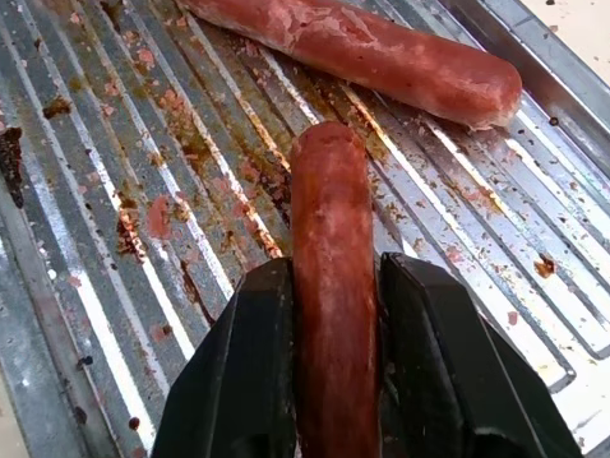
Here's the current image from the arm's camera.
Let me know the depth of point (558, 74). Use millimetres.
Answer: 132
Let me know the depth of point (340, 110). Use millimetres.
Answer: 133
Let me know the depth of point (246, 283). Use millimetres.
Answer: 86
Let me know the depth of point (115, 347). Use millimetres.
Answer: 108
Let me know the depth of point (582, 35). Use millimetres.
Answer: 151
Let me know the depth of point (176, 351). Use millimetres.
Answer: 108
